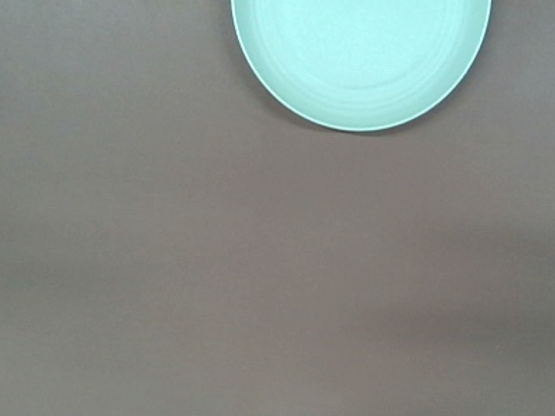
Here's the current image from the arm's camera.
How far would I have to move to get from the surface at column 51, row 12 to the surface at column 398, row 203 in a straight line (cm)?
36.9 centimeters or so.
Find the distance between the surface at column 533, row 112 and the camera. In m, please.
The surface at column 533, row 112 sits about 0.508 meters away.
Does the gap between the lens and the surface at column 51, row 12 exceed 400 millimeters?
Yes.
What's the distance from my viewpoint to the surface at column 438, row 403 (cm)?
Approximately 57.2 centimeters.
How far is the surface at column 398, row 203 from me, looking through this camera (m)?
0.538 meters from the camera.
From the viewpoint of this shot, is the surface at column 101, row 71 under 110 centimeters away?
Yes.
